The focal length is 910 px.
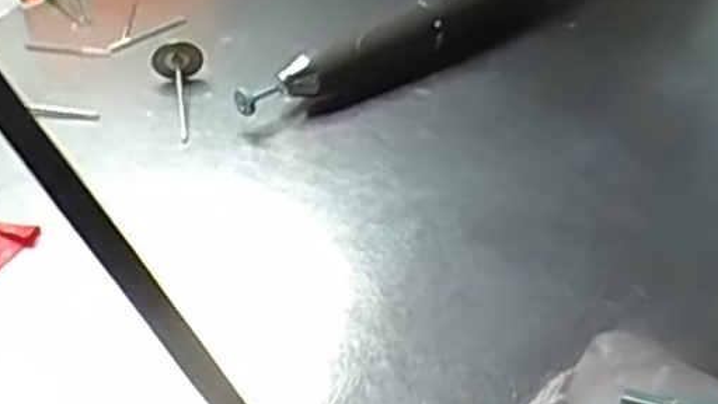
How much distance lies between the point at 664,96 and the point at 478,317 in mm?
156

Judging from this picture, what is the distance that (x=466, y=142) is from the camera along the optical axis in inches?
13.97

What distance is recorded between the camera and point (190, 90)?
0.386 m

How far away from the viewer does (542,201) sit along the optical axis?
1.090 ft

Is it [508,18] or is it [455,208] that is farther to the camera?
[508,18]

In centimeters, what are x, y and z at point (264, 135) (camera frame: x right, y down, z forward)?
(-3.8, -2.6, 35.9)

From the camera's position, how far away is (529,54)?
405 millimetres

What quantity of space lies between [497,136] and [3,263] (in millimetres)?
188

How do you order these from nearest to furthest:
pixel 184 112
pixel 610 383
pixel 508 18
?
pixel 610 383, pixel 184 112, pixel 508 18

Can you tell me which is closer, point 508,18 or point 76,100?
point 76,100

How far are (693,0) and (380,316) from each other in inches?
10.71

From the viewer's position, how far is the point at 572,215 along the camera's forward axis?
328mm

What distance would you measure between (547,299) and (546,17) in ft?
0.561

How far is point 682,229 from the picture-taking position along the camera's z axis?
1.043 ft

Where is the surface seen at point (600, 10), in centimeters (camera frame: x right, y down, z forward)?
(11.9, -9.4, 44.4)

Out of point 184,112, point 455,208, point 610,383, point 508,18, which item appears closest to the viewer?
point 610,383

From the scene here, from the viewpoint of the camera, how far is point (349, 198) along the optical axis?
0.331 m

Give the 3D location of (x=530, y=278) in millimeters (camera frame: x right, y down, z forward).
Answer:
(58, 26, 305)

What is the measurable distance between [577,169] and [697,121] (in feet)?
0.226

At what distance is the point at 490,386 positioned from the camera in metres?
0.268

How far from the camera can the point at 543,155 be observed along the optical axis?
353mm

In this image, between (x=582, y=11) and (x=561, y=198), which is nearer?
(x=561, y=198)

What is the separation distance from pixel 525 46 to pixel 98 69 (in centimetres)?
19.1
